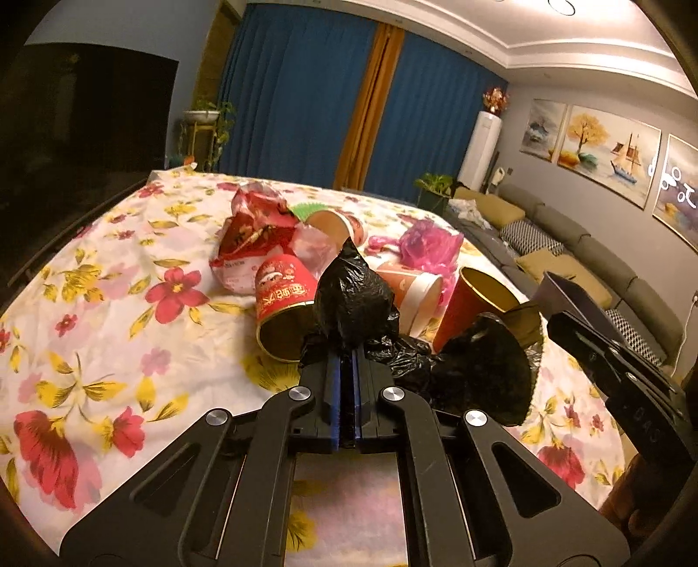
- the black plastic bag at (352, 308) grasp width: 35 millimetres
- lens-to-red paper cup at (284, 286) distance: 195 millimetres
